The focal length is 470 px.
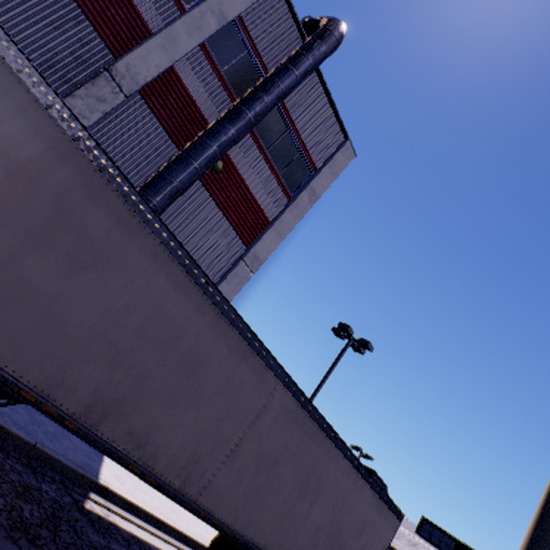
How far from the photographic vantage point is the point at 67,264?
6.51 metres

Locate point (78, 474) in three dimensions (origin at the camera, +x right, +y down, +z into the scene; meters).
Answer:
(-4.00, 4.01, 10.79)

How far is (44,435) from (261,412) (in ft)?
16.7

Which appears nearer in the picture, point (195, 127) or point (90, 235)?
point (90, 235)

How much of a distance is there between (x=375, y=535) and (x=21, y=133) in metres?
12.9

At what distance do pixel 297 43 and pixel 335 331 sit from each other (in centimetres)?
1417

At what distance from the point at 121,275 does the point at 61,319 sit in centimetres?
94

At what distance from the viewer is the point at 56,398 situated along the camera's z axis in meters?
6.88

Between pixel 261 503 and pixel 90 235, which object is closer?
pixel 90 235

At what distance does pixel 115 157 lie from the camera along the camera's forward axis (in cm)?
1416

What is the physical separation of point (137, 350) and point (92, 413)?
3.33 ft

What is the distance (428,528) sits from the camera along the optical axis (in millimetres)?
57028

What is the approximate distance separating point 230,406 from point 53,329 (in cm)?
356

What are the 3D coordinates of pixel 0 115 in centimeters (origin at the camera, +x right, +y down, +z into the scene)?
(-317, -189, 560)

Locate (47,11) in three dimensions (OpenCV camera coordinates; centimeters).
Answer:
(-583, -685, 1197)

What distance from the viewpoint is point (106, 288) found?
694 cm

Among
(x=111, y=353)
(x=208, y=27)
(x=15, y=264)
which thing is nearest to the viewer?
(x=15, y=264)

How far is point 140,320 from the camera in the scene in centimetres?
741

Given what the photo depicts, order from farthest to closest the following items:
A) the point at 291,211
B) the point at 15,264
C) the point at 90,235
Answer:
the point at 291,211 → the point at 90,235 → the point at 15,264

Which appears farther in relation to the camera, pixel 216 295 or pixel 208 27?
pixel 208 27

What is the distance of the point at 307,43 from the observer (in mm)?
15832

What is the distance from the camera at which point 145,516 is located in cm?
1228

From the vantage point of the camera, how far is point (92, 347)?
702 centimetres
